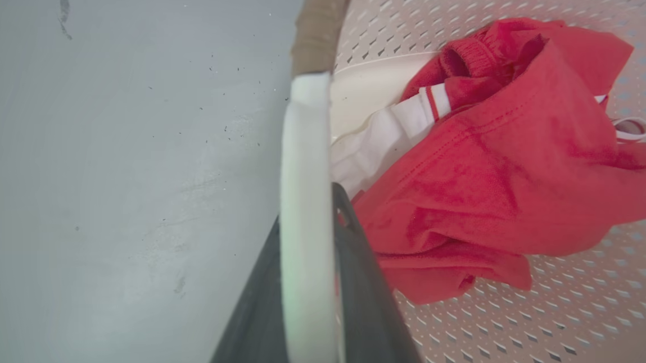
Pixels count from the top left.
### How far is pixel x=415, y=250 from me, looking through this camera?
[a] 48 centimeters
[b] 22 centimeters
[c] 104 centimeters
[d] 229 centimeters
[b] 22 centimeters

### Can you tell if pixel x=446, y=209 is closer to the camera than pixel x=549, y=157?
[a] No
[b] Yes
[a] No

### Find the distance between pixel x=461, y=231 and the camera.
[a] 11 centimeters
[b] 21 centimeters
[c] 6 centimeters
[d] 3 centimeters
[b] 21 centimeters

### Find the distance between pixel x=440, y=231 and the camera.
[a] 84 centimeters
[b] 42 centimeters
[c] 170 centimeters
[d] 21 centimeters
[d] 21 centimeters

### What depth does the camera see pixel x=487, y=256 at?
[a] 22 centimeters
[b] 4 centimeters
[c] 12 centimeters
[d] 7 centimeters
[a] 22 centimeters

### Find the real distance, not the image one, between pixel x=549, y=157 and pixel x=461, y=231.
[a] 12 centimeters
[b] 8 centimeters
[b] 8 centimeters

